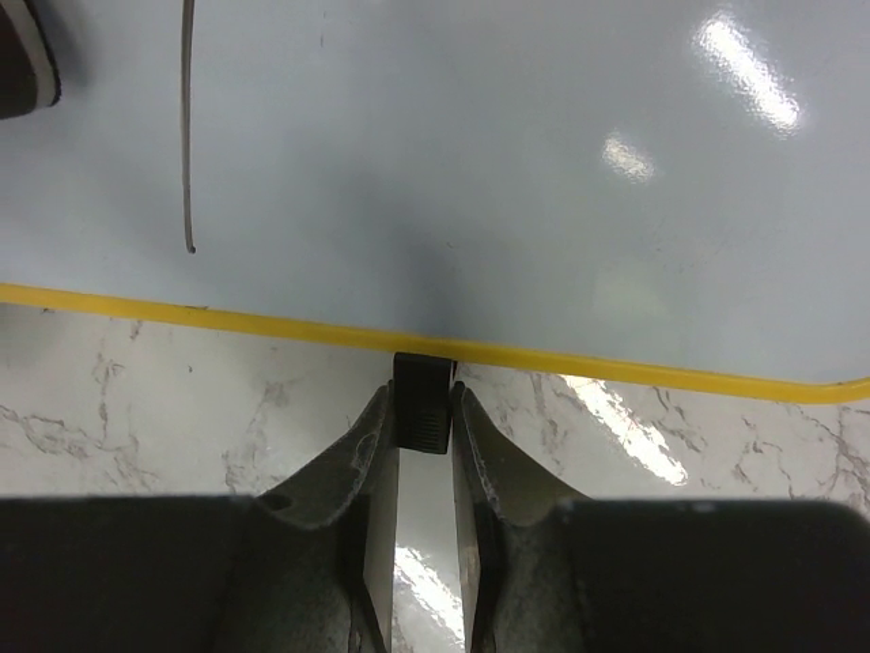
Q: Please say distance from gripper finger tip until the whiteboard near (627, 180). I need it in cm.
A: 8.0 centimeters
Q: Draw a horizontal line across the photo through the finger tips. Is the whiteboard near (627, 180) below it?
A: no
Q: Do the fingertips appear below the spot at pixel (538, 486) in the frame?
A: no
